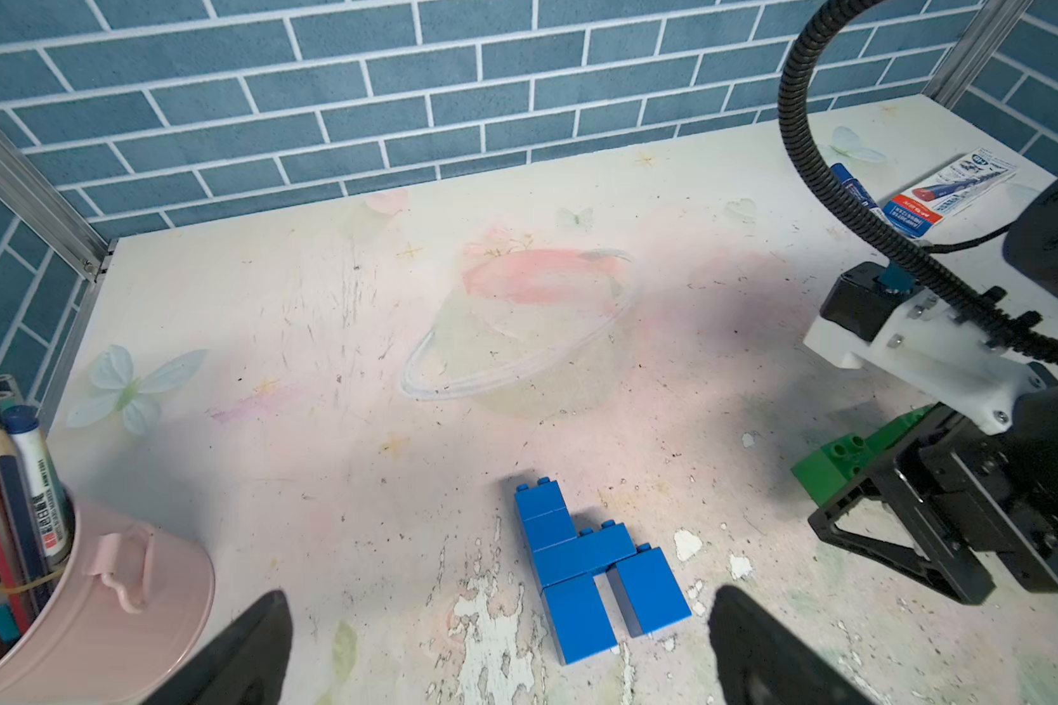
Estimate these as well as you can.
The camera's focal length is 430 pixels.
To grasp the long blue lego brick near 651,600, the gripper must open about 4 centimeters.
Relative to the camera, the long blue lego brick near 651,600 sits at a depth of 26 centimeters.
